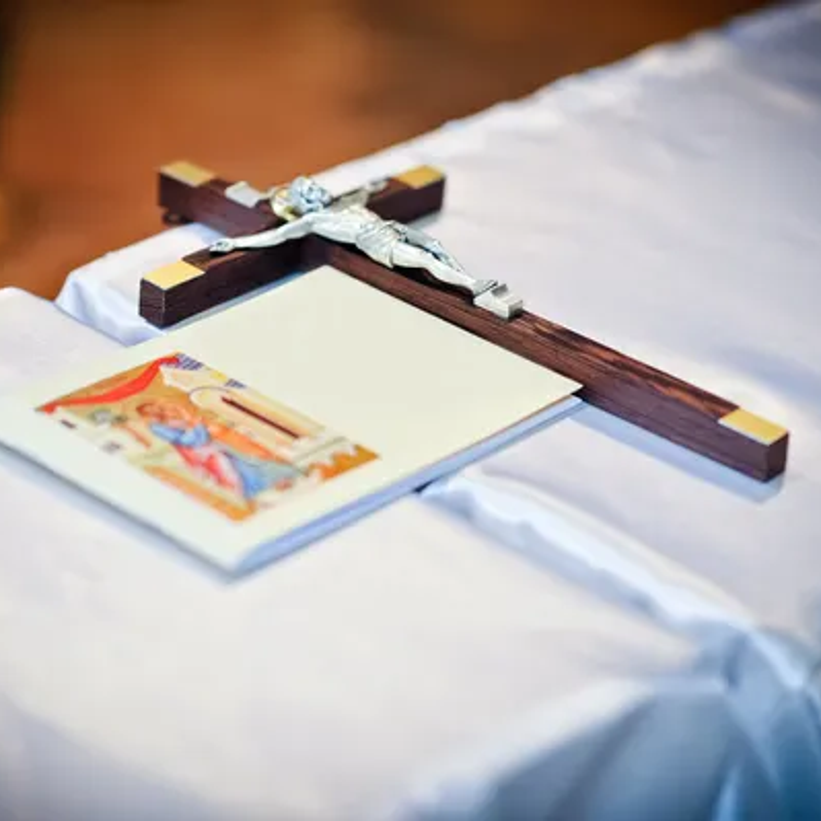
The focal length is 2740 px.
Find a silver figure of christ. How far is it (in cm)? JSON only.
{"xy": [371, 239], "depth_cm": 110.8}
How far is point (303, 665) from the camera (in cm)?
90.0
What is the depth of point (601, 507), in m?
0.990
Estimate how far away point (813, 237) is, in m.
1.218
